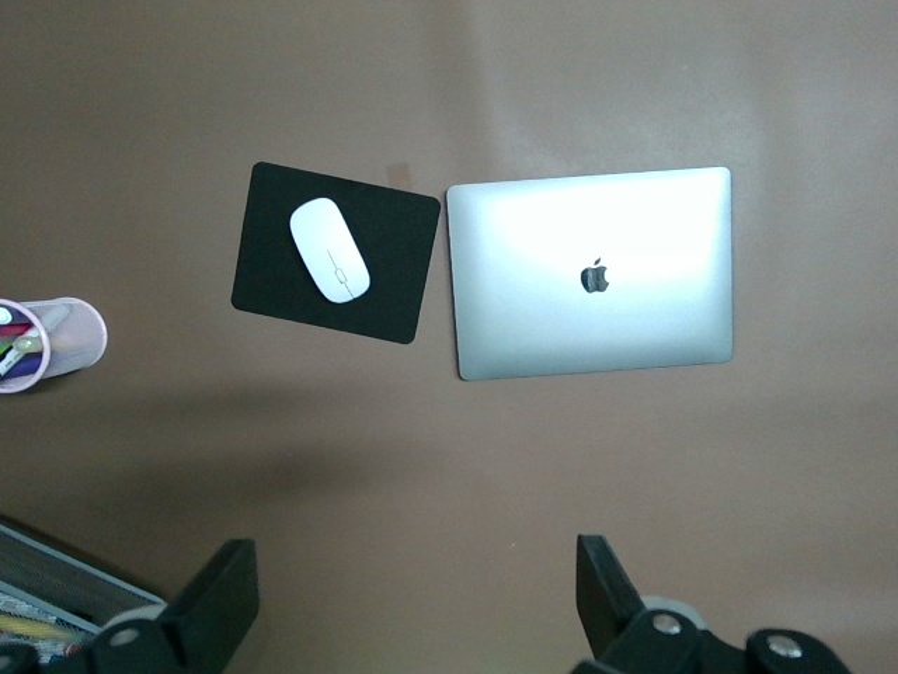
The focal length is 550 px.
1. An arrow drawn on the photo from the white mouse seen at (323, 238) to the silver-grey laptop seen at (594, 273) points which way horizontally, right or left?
right
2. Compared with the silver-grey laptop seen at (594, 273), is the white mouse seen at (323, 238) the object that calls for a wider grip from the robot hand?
no
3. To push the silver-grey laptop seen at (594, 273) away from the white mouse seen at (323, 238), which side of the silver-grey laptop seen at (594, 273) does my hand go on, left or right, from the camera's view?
left
